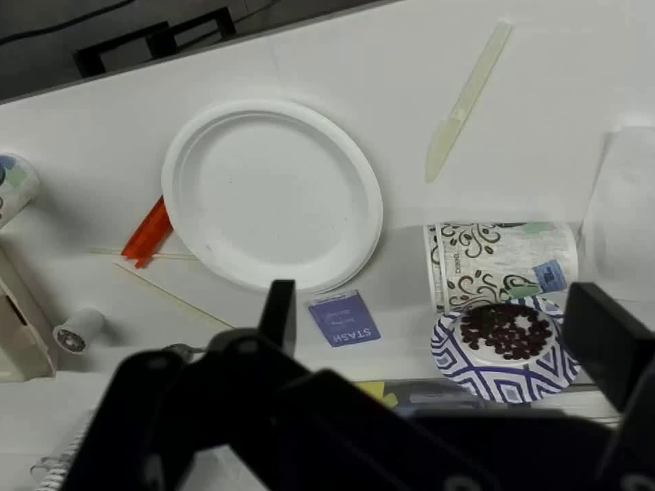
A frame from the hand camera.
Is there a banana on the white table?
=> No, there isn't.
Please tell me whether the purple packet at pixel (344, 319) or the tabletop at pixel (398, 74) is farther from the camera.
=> The purple packet
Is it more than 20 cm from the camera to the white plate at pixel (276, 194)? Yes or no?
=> Yes
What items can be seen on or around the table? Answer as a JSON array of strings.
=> ["white plate", "plastic knife", "patterned paper cups", "purple packet", "blue-and-white patterned plate with dark beans", "orange-red object", "thin wooden sticks", "small white cylinder", "spiral-bound item"]
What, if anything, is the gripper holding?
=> Nothing that can be seen
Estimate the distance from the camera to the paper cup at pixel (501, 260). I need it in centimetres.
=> 42.2 cm
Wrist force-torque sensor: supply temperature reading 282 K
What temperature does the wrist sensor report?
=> 282 K
